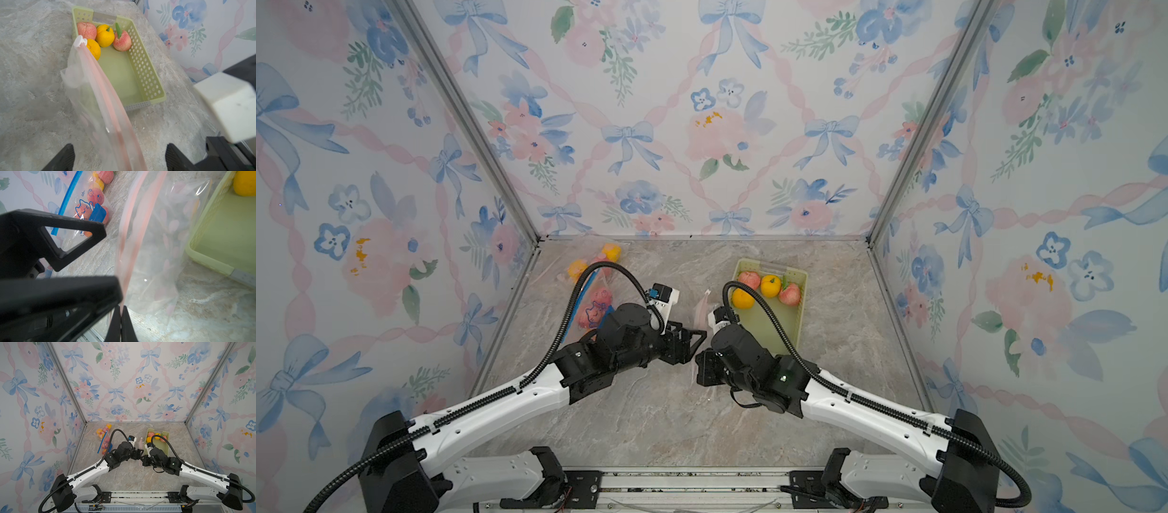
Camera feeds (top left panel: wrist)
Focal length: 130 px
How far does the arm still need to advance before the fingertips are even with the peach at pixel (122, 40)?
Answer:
about 14.3 inches
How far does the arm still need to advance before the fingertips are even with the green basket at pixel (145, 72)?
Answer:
about 11.8 inches
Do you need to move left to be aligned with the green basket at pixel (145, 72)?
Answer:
no
